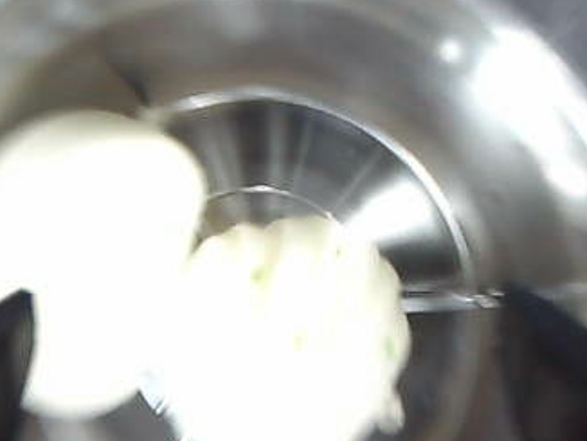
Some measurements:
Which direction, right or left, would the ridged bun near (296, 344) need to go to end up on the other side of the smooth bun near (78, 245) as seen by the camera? Left
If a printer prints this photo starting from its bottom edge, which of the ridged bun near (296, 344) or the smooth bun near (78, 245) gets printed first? The ridged bun
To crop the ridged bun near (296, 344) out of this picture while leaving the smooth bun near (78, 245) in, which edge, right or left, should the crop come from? Right
